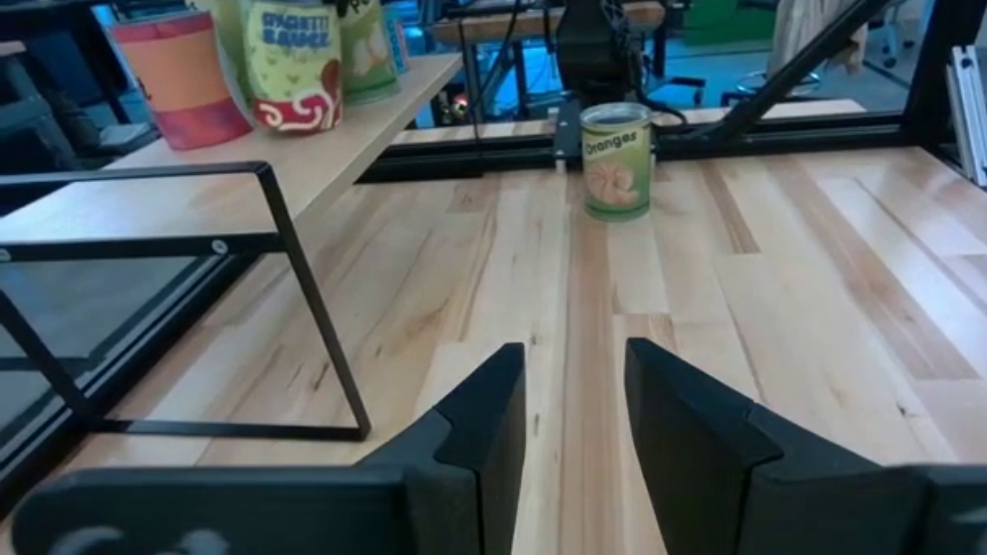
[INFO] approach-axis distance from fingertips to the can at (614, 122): 0.408 metres.
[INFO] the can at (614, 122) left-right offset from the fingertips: 0.071 metres to the right.
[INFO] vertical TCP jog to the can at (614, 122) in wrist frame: 0.019 metres up.
